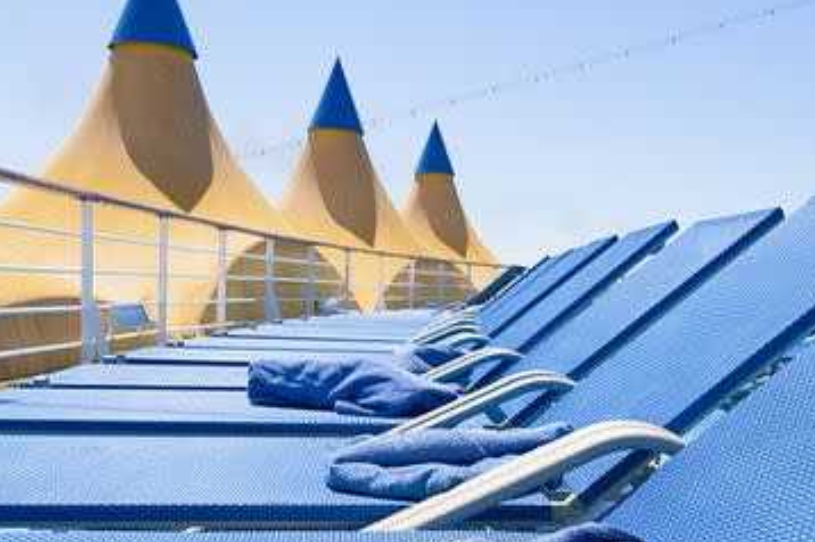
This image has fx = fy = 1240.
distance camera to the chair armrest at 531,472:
1.51m
